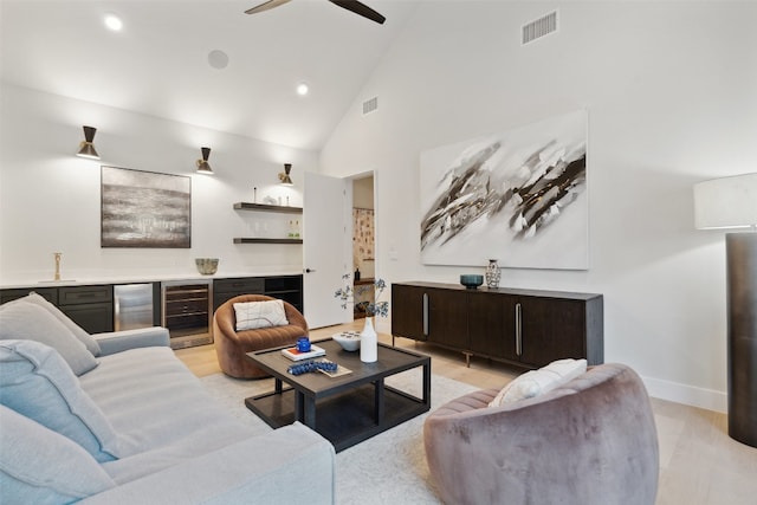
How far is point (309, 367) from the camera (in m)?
2.330
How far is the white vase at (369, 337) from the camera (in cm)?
252.1
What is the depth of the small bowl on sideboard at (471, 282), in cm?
384.5
